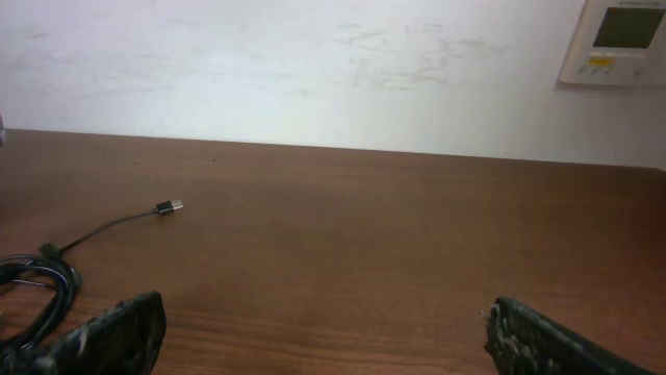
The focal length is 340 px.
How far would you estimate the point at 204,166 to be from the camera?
54.2 centimetres

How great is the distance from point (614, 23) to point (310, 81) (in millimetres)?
462

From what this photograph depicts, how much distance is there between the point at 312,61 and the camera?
55.8cm

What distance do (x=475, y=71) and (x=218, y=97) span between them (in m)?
0.438

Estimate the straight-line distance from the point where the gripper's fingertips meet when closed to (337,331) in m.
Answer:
0.209

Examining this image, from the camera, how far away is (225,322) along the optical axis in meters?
0.289

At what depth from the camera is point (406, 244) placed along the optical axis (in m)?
0.390

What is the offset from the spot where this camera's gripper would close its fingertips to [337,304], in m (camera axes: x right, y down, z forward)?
(0.007, 0.073, 0.215)

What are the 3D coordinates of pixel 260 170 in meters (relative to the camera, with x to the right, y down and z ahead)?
(-0.110, -0.027, 0.538)

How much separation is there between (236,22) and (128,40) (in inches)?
7.50

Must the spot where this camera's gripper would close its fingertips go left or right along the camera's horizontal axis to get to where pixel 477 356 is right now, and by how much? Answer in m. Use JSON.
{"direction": "right", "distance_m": 0.118}

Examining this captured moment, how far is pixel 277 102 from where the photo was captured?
594 millimetres

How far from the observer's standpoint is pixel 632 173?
1.903 feet

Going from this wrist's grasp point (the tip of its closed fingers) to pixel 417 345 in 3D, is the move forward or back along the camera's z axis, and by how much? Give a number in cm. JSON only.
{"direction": "forward", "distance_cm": 18.1}

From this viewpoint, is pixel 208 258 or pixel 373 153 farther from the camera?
pixel 373 153

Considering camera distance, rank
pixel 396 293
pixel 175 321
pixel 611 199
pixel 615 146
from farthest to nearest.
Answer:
pixel 615 146 > pixel 611 199 > pixel 396 293 > pixel 175 321

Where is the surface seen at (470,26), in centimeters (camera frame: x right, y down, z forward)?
(21.7, -24.8, 51.7)

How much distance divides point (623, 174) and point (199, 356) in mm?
700

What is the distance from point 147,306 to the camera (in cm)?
8.5

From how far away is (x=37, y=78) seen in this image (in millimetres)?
601

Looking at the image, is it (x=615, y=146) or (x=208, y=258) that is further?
(x=615, y=146)

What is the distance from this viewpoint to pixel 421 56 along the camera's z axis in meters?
0.543

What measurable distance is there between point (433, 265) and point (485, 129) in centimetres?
34.0

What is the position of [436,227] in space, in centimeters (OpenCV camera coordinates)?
(13.2, 5.0, 42.0)

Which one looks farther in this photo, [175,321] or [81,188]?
[81,188]

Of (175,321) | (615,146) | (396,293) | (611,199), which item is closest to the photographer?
(175,321)

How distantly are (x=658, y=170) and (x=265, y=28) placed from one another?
0.724 meters
